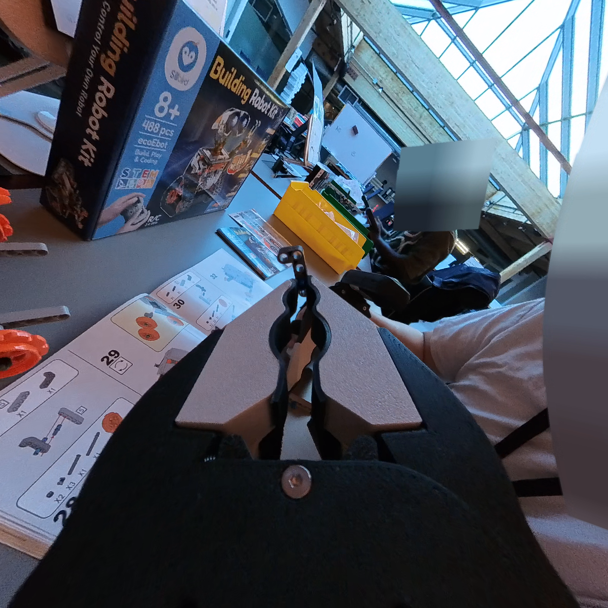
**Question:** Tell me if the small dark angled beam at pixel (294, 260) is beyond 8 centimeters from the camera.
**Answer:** Yes

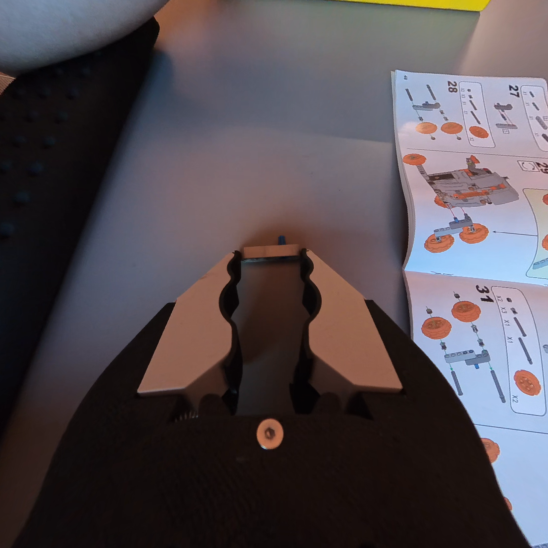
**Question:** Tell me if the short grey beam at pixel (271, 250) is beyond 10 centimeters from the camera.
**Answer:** Yes

